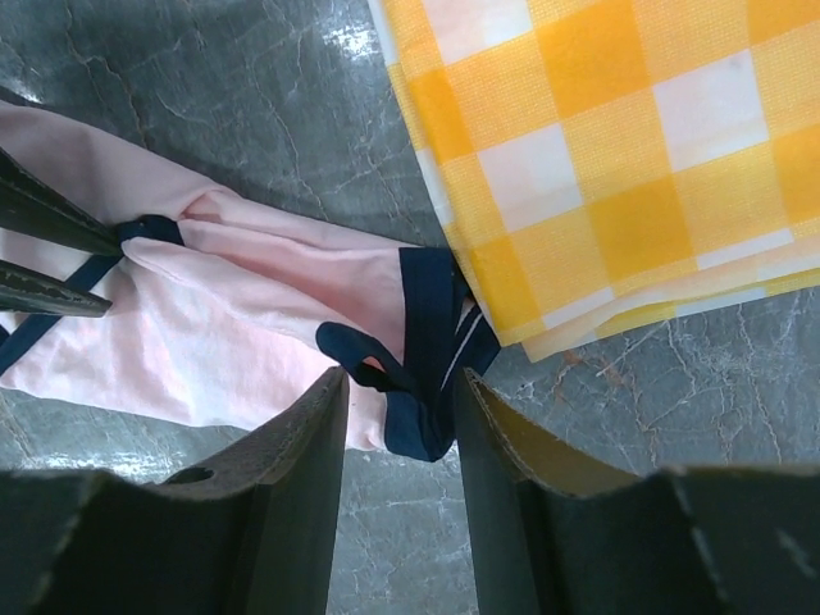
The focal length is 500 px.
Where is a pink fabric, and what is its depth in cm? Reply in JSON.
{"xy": [206, 336], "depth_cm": 17.1}
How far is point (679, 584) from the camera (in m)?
0.034
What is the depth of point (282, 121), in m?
0.161
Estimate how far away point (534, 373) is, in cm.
17.7
